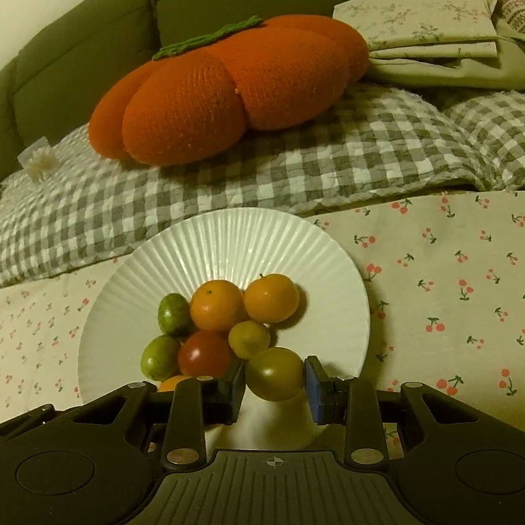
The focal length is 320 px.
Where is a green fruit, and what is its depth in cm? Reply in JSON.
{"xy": [175, 321], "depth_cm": 22.0}
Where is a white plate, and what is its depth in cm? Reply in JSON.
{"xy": [241, 243], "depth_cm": 25.3}
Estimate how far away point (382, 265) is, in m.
0.242
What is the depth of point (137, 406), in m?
0.076
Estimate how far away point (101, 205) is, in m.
0.322
